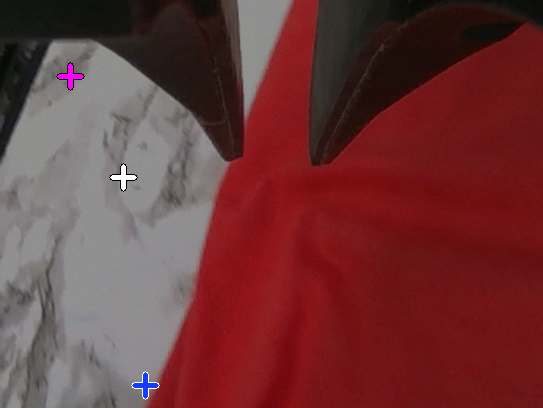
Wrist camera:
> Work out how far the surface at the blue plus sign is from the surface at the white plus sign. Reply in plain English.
Between the surface at the blue plus sign and the surface at the white plus sign, the distance is 8.9 cm.
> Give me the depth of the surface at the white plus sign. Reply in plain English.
Along the camera's viewing axis, the surface at the white plus sign is 26.8 cm out.
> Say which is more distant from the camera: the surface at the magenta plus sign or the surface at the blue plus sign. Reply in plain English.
Of the pair the surface at the magenta plus sign and the surface at the blue plus sign, the one farther out is the surface at the magenta plus sign.
